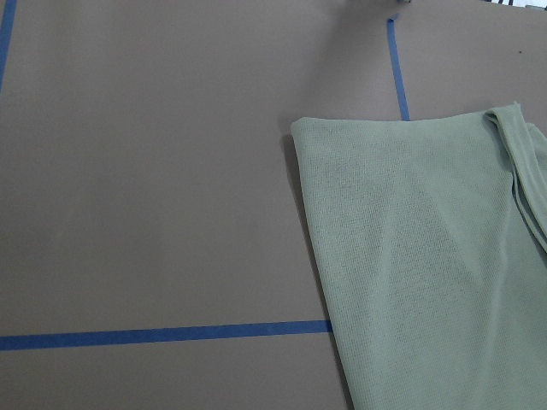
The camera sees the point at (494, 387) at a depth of 35.1 centimetres.
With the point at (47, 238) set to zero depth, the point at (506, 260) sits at 8.5 centimetres.
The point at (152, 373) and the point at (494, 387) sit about 29.4 centimetres from each other.
